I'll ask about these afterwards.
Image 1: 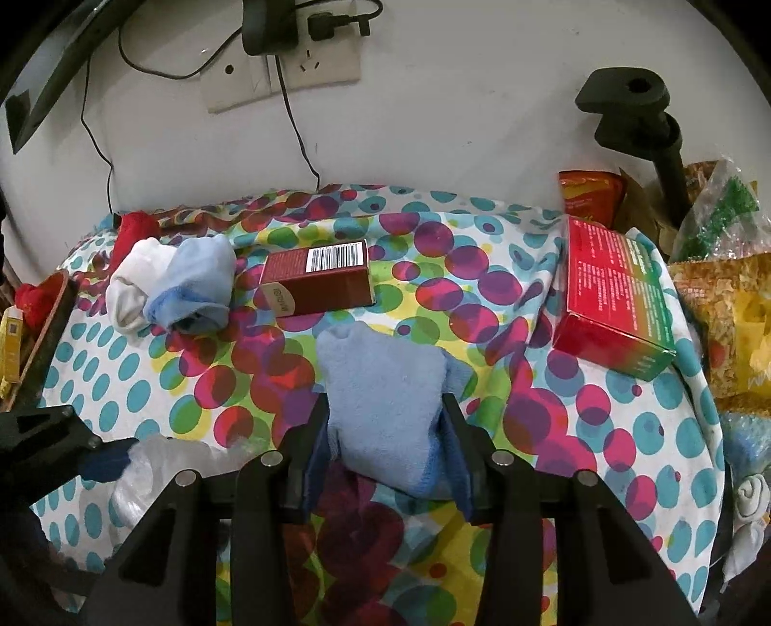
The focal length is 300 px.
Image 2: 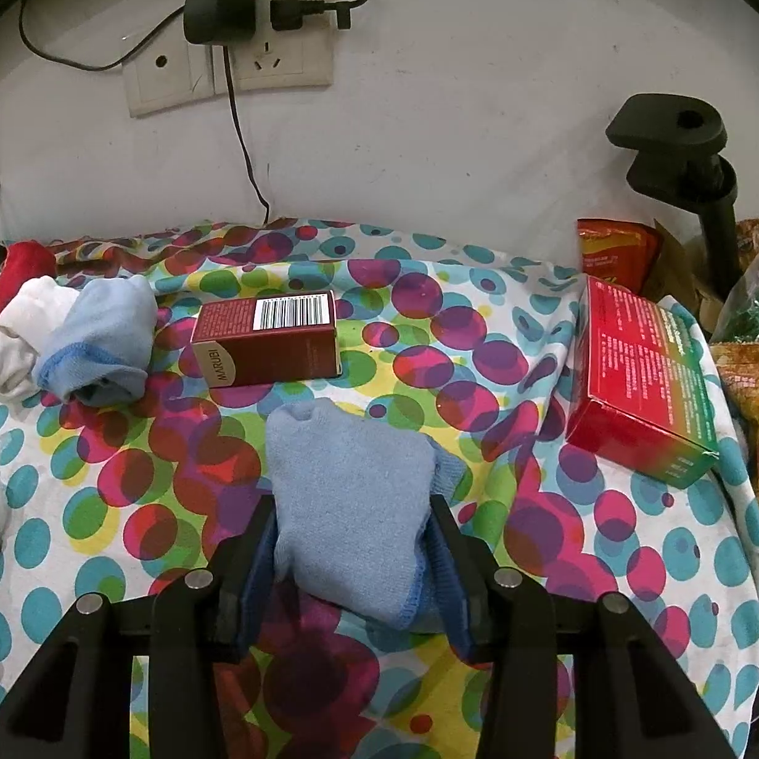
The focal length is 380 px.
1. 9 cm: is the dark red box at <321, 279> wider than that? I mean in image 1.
no
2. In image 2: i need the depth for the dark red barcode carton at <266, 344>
About 15.1 cm from the camera.
